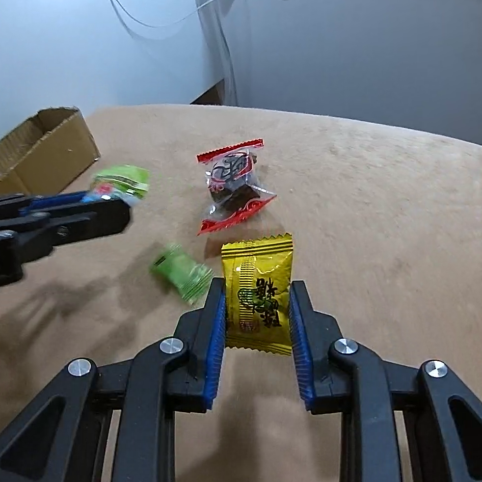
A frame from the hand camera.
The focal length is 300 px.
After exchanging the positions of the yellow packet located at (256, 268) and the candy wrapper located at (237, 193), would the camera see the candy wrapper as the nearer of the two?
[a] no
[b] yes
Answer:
b
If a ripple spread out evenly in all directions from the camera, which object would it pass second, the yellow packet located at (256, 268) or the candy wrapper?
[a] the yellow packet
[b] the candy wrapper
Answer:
b
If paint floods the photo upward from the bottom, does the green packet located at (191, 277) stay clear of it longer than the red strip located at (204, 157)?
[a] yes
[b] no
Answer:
b
